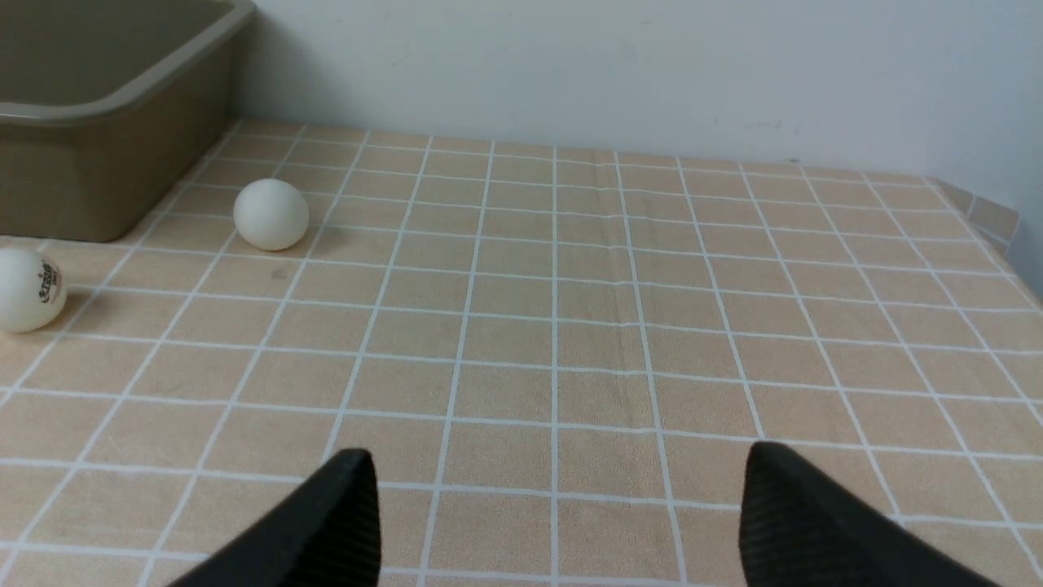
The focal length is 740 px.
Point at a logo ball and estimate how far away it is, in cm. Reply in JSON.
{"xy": [28, 289], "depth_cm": 34.0}
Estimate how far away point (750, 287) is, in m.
0.439
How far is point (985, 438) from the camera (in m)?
0.351
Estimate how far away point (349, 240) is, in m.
0.444
